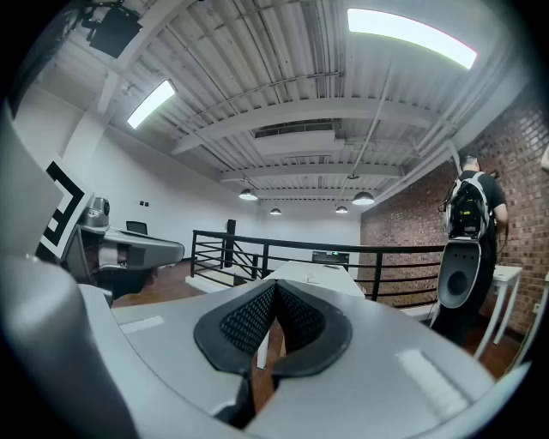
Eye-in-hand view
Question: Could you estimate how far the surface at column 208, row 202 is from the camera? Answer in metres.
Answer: approximately 4.03 metres

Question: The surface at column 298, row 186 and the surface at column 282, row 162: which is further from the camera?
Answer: the surface at column 298, row 186

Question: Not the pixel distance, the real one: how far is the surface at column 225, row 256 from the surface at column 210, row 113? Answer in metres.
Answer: approximately 3.17 metres

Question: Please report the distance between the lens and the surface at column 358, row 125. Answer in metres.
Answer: approximately 1.80 metres

